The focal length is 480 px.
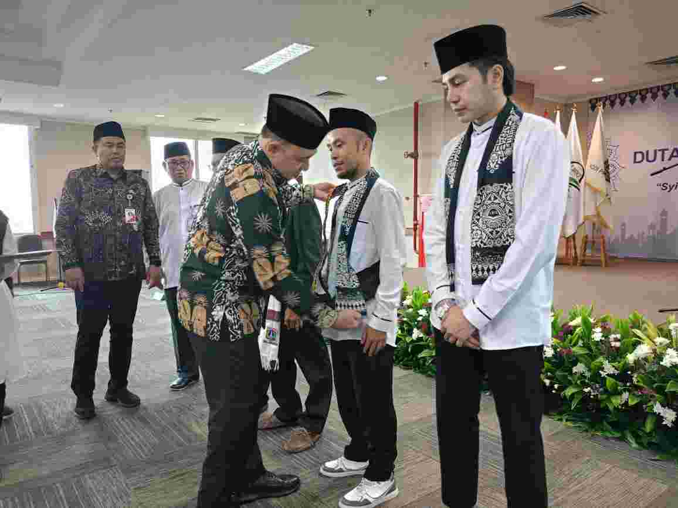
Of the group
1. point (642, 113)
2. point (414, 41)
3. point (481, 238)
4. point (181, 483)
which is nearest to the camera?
point (481, 238)

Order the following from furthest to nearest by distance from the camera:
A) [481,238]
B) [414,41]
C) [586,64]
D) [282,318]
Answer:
[586,64]
[414,41]
[282,318]
[481,238]

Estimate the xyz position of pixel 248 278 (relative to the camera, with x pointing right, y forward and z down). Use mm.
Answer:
(-257, 1373, 69)

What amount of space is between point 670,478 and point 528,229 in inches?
59.5

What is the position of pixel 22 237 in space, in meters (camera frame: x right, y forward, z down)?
(-5.63, 8.55, -0.30)

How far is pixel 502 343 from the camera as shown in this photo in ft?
4.03

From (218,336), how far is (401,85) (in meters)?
7.28

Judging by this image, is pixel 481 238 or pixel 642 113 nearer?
pixel 481 238

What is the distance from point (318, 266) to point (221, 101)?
780 cm

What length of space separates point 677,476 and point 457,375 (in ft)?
4.32

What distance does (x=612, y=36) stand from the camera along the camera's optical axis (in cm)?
558

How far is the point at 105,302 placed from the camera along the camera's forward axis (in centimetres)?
265

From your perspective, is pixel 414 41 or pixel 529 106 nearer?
pixel 414 41

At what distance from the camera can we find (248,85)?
7.57 meters

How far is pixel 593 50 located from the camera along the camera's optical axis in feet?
19.9

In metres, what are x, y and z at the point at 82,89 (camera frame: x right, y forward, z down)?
(-4.07, 7.62, -2.61)

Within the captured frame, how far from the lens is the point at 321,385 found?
237cm

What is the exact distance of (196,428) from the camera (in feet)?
8.31

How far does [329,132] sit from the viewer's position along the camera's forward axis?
1.82 meters

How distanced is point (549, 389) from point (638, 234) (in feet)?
23.6

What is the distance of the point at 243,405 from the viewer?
4.59 ft

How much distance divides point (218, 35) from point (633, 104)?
7.06 metres

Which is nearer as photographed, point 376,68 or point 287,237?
point 287,237
